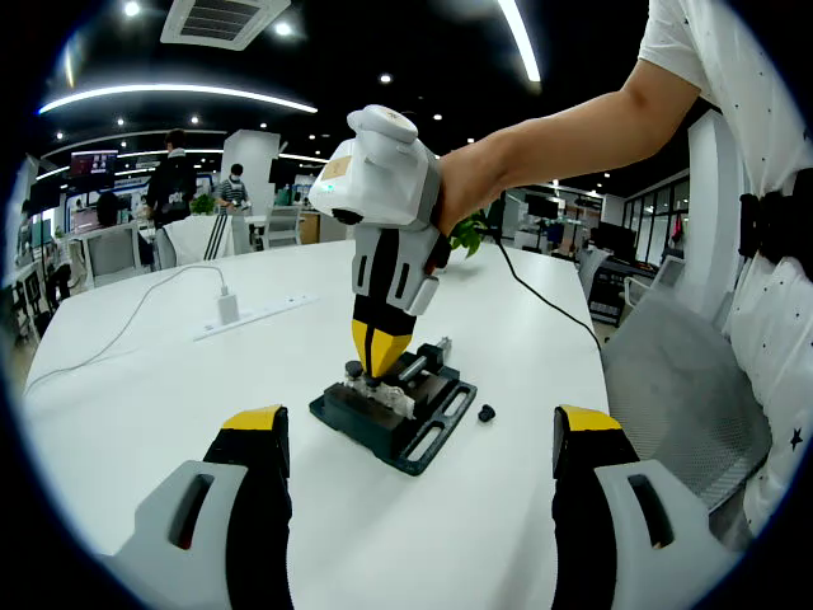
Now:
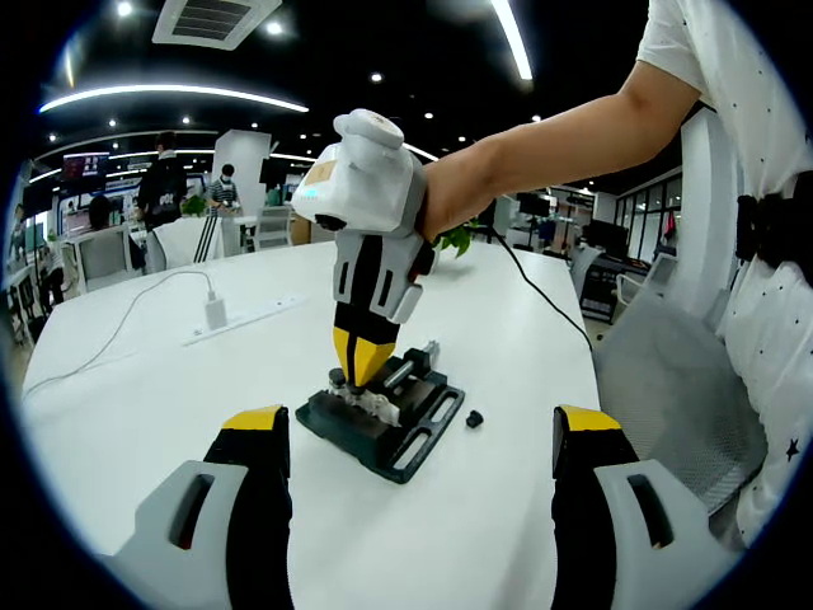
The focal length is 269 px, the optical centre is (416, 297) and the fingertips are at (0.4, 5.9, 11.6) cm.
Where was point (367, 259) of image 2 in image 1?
[384, 252]
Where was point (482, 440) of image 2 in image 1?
[492, 435]
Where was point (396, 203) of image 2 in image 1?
[412, 197]
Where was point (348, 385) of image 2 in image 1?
[365, 377]
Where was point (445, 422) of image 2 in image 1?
[457, 416]
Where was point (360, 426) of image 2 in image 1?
[375, 418]
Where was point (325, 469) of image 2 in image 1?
[338, 461]
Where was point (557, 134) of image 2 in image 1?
[563, 128]
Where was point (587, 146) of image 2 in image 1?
[592, 141]
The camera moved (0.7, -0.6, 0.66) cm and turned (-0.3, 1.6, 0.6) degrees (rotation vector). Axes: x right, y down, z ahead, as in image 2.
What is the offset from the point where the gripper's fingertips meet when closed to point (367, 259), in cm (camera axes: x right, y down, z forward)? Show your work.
Match in image 1: (384, 252)
Lens distortion: small
Corrected for the turn = (384, 252) rotated by (0.3, -1.6, -0.6) degrees = (376, 251)
Disparity in x = 376 - 367 = 9 px, too small to triangulate
Depth ≈ 21.4 cm
Right of the camera = (x - centre x) · depth / focal length = (367 - 416) · 21.4 / 269 = -3.9 cm
Down from the camera = (y - centre y) · depth / focal length = (259 - 297) · 21.4 / 269 = -3.0 cm
Offset = (right, down, depth) - fingertips = (-3.9, -3.0, 21.4) - (0.4, 5.9, 11.6) = (-4.3, -8.9, 9.8) cm
If I closed now, would that point be between the fingertips? no
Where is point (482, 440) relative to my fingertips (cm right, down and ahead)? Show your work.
Match in image 1: (492, 435)
Lens distortion: too large to triangulate
Depth ≈ 24.4 cm
Right of the camera ≈ 6.8 cm
Down from the camera ≈ 14.8 cm
Offset = (right, down, depth) - fingertips = (6.8, 14.8, 24.4) - (0.4, 5.9, 11.6) = (6.4, 8.9, 12.8) cm
If I closed now, would that point be between the fingertips? no
